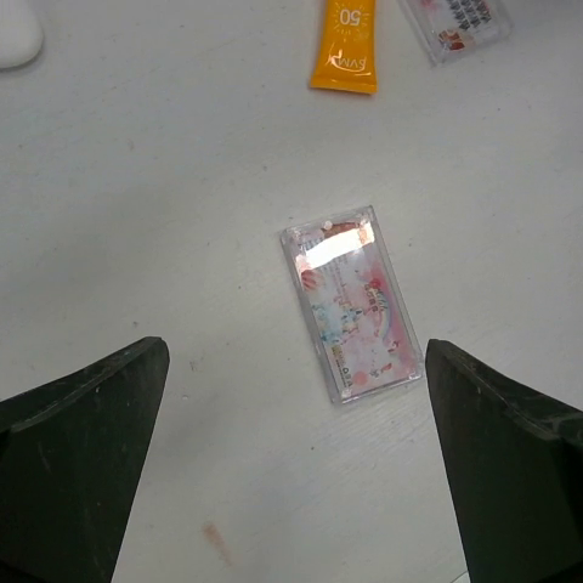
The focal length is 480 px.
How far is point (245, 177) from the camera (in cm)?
31.9
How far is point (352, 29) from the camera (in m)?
0.322
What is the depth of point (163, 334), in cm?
30.2
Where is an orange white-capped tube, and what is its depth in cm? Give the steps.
Position in the image: (346, 54)
Edges: (321, 46), (374, 46)
Span in pixels = 374 − 321 = 53 px
Physical span ≈ 3.7 cm
Depth = focal length × physical span ÷ span in pixels = 480 × 3.7 ÷ 53 = 33.5 cm
